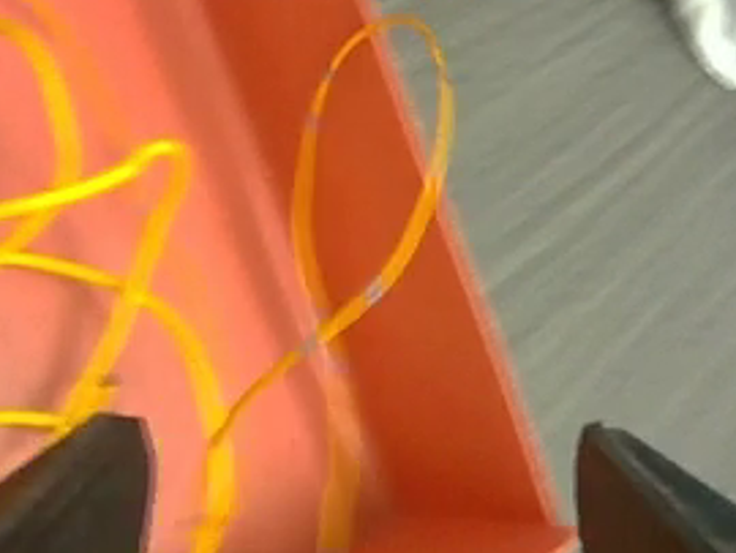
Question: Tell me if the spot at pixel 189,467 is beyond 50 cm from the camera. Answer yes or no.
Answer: No

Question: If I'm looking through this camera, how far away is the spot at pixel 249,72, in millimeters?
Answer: 267 mm

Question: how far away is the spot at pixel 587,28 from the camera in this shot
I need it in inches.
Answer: 15.0 in

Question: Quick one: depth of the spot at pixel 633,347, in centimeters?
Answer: 37.6 cm

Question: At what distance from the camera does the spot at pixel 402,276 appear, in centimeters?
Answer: 25.7 cm

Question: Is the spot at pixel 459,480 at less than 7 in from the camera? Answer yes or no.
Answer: No

